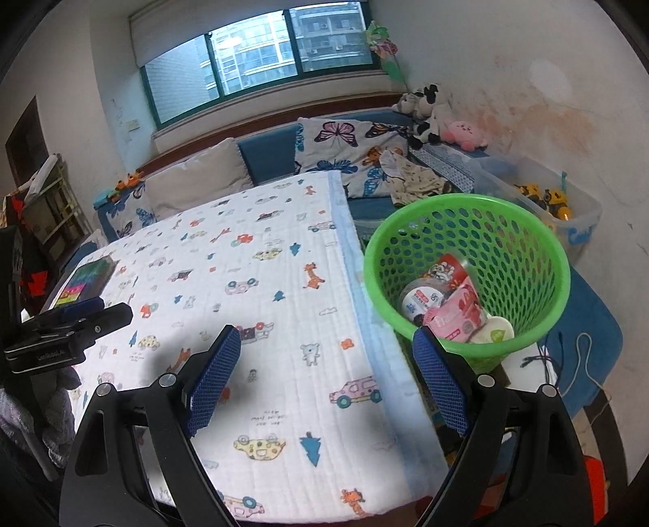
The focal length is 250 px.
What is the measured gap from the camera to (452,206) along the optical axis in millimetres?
355

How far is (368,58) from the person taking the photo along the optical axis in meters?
1.600

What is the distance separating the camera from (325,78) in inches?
62.62

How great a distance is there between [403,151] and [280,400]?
50.61 inches

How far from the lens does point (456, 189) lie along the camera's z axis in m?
0.942

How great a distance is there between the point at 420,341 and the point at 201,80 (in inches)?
95.20

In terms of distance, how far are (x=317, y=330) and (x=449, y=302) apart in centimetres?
16.5

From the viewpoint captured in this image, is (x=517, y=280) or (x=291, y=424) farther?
(x=517, y=280)

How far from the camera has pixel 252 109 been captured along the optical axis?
64.87 inches

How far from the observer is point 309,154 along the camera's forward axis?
117.5 cm

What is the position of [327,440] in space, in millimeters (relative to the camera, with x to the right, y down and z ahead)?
(1, 153, 174)

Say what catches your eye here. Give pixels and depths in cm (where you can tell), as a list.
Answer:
- red cup (446, 268): 35.2 cm
- pink packet (460, 318): 26.9 cm
- cartoon-print cloth (243, 292): 33.8 cm
- green mesh basket (523, 226)
- white lid (495, 330): 28.3 cm
- white tub (417, 302): 35.3 cm

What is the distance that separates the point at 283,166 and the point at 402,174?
630 millimetres

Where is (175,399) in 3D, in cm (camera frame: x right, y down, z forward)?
(-5.1, 4.7, 6.4)

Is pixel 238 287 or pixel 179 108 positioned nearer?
pixel 238 287

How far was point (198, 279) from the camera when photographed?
38.1 cm

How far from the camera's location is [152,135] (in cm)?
158.3

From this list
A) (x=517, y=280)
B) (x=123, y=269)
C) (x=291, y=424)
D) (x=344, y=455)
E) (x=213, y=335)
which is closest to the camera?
(x=344, y=455)
